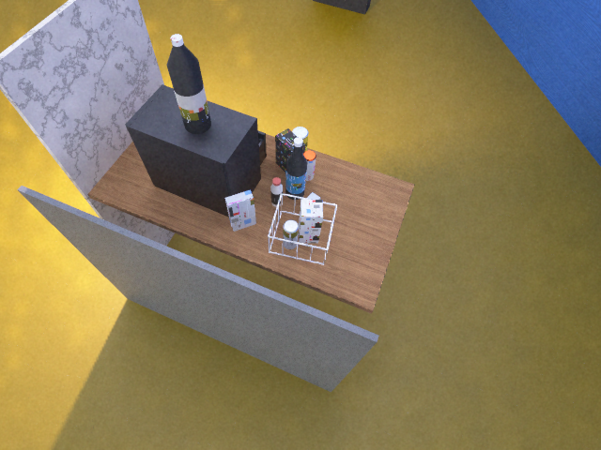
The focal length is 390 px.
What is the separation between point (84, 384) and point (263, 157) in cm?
145.2

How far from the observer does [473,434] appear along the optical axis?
187.8 cm

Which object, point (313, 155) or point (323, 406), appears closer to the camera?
point (313, 155)

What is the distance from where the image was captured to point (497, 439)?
1.874 m

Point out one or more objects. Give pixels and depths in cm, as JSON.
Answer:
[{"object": "box", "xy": [310, 220], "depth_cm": 130.0}, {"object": "bottle", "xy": [188, 87], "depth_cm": 108.5}]

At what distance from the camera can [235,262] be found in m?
2.267

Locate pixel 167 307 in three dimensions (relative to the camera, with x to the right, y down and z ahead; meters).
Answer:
(-0.637, 0.393, 1.833)

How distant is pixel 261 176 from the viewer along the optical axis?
1.587m

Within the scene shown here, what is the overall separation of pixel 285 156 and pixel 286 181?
11.2 centimetres

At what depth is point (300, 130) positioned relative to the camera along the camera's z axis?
1.560 m

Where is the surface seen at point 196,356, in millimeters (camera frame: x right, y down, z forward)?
(-538, 683, 1988)

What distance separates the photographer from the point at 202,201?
1.465 meters

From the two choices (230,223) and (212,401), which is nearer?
(230,223)

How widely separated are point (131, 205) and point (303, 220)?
0.697 m

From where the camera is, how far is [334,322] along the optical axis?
105.4 centimetres

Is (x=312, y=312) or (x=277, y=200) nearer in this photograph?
(x=312, y=312)

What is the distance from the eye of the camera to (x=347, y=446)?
71.75 inches

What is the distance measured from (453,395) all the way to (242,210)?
4.780 feet
